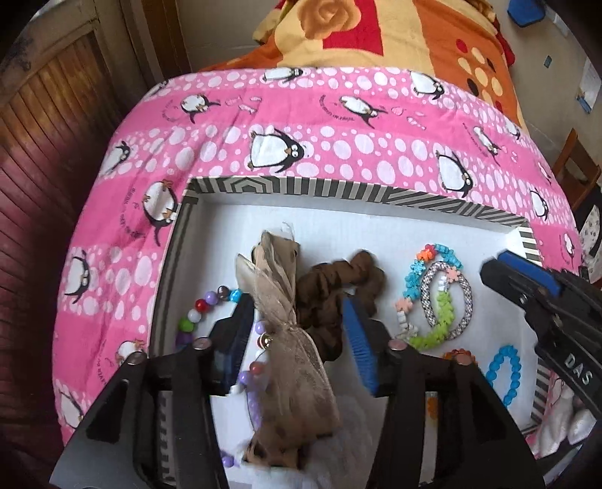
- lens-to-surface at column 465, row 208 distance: 16.0 cm
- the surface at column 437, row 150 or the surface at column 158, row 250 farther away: the surface at column 437, row 150
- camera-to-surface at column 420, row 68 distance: 22.6 cm
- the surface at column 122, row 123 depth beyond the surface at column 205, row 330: 8.0 cm
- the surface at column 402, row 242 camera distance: 17.4 cm
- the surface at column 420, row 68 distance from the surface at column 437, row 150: 15.7 cm
